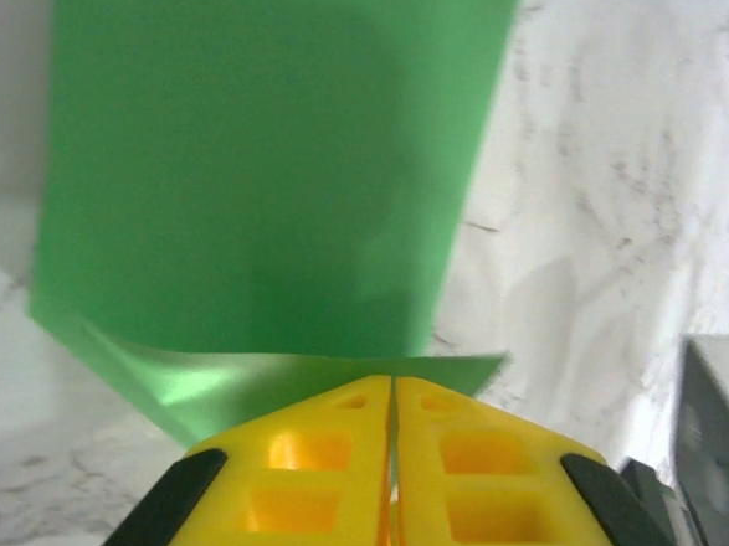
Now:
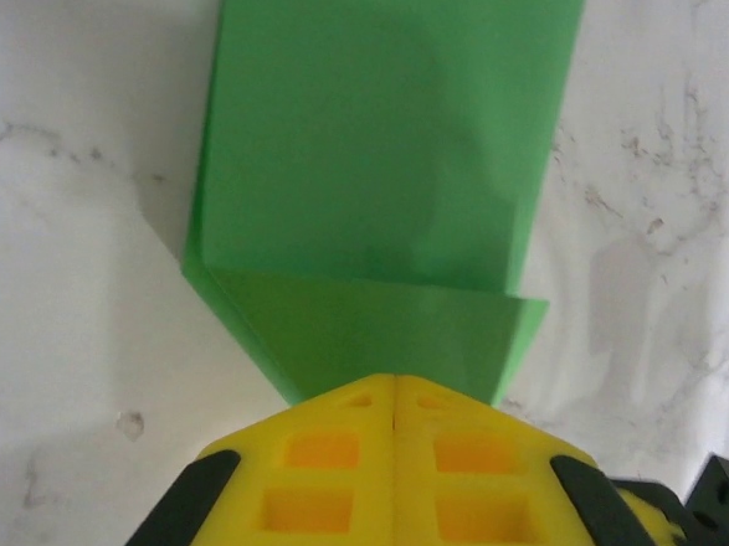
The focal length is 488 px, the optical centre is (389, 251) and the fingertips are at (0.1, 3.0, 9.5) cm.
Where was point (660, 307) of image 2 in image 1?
[606, 321]
